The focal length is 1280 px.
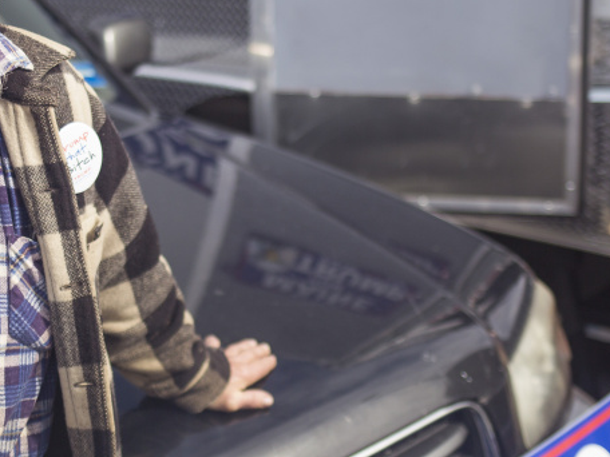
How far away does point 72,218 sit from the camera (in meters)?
1.80

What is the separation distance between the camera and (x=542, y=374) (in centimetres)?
269

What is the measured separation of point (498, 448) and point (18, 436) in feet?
3.41

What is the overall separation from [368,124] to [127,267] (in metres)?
2.89

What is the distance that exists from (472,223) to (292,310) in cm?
246

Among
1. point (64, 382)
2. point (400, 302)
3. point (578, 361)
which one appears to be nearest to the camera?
point (64, 382)

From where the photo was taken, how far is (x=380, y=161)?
191 inches

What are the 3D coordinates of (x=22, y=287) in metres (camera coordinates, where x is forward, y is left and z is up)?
(1.79, 0.40, -0.08)

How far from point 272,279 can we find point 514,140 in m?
2.25

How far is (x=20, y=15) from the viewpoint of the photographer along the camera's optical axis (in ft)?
11.1

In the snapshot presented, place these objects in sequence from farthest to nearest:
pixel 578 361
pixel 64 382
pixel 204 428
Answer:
pixel 578 361
pixel 204 428
pixel 64 382

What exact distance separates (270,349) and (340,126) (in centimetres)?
259

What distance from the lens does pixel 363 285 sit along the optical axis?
2629 millimetres

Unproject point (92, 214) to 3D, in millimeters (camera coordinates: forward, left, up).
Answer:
(1905, 318, 21)

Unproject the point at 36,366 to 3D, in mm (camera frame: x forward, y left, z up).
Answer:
(1832, 388, -201)

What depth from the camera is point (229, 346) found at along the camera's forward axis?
2.33 meters

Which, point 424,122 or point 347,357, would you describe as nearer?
point 347,357

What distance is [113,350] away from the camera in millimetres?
2080

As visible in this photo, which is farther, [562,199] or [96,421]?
[562,199]

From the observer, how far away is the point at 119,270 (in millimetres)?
2010

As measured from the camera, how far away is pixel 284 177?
10.3 ft

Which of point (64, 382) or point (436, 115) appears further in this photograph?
point (436, 115)

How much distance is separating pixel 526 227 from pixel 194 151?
1.95 m
